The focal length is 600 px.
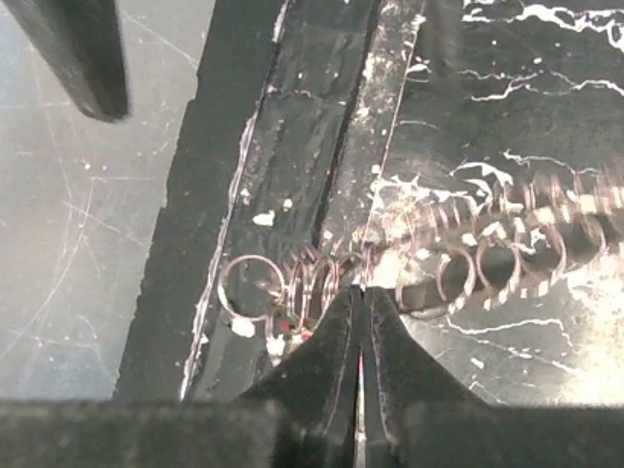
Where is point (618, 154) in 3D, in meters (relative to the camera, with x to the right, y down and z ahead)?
(0.184, -0.048, 0.341)

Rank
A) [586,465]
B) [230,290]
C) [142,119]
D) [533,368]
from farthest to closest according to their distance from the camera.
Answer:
[142,119], [230,290], [533,368], [586,465]

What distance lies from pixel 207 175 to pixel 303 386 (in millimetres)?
362

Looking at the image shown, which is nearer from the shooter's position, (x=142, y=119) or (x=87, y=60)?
(x=87, y=60)

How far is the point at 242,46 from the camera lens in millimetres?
431

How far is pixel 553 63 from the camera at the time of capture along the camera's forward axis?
35.7 cm

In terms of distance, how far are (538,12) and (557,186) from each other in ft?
0.365

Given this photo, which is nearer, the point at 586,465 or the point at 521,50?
the point at 586,465

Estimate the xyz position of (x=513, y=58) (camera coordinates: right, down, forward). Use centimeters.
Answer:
(12.8, -11.1, 36.5)

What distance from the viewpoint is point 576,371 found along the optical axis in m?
0.343

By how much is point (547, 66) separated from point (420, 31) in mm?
86

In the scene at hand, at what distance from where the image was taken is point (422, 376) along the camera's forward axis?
0.089 meters

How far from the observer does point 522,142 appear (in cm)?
36.1

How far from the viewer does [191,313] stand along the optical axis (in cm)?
43.4

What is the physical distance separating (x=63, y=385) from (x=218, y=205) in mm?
184

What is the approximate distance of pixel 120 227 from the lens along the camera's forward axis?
45.8 cm

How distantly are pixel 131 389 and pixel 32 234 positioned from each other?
0.148m

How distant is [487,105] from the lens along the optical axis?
36.9 cm

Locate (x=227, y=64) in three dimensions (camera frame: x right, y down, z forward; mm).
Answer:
(-60, -122, 435)

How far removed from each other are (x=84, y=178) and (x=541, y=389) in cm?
36.1

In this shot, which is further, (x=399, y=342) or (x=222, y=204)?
(x=222, y=204)

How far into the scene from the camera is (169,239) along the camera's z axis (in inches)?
17.44

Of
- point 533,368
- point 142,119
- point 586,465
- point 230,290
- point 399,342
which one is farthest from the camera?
point 142,119
